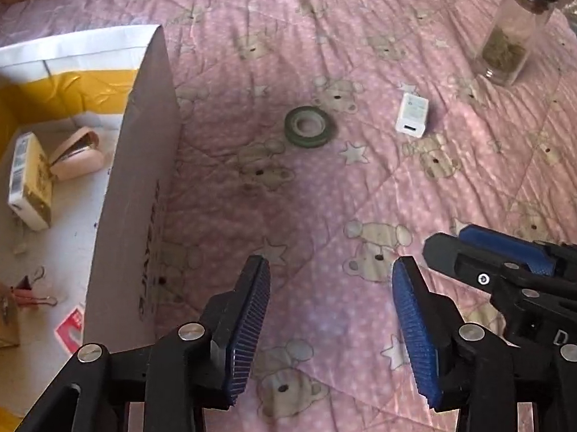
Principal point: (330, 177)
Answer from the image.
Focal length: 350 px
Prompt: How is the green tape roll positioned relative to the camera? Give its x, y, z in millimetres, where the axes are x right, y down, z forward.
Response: [-17, -48, 350]

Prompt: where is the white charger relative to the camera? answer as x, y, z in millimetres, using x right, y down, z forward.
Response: [90, -62, 356]

